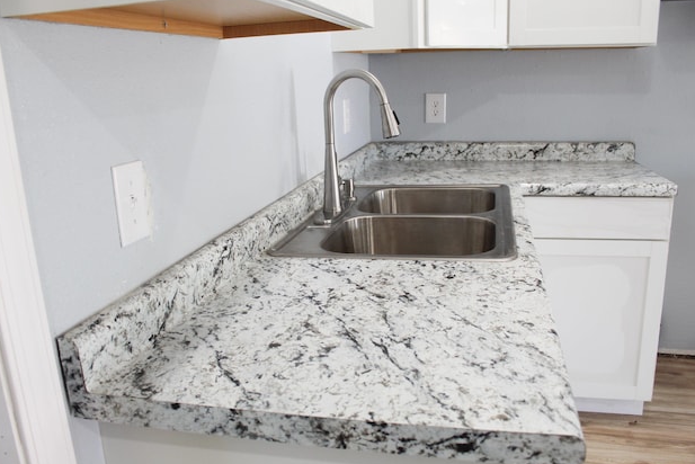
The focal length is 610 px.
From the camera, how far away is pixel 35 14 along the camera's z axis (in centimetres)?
62

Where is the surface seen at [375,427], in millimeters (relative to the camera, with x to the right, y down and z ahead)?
(30, 205, 643)

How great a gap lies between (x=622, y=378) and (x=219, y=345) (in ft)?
5.22

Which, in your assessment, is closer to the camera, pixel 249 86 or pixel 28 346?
pixel 28 346

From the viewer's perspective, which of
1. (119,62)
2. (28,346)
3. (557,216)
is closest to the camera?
(28,346)

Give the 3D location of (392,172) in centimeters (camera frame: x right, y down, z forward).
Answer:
(16, -21, 220)

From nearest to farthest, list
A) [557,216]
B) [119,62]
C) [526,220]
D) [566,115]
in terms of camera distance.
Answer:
[119,62], [526,220], [557,216], [566,115]

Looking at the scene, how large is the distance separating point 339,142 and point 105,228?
1.29m

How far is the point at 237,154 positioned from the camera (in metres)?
1.21

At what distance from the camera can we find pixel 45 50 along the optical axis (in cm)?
69

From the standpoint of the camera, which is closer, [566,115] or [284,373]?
[284,373]

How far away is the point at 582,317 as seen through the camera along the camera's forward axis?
1953 mm

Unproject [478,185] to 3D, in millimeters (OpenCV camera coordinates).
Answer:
(404, -145, 1894)

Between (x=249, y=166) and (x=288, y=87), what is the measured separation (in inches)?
12.6

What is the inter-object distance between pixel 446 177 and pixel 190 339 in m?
1.35

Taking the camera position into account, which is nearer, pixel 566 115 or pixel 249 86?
pixel 249 86

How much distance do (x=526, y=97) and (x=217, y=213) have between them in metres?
1.63

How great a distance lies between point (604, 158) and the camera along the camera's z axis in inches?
91.5

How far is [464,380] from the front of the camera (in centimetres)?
72

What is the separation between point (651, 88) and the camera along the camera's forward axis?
2.26m

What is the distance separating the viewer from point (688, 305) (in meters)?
2.40

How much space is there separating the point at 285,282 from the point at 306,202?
502 millimetres

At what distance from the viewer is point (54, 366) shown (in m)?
0.70
